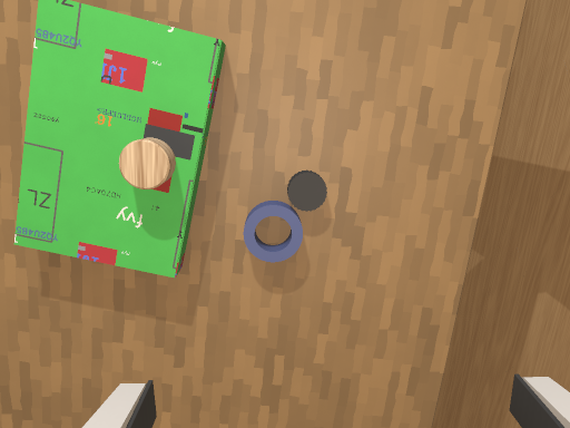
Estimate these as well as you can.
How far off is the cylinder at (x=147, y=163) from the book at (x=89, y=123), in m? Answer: 0.061
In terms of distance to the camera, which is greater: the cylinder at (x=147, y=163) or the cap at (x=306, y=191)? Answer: cap
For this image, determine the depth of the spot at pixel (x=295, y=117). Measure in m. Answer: 0.360
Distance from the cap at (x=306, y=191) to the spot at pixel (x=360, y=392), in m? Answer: 0.216
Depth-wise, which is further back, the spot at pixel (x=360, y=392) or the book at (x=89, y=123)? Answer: spot at pixel (x=360, y=392)
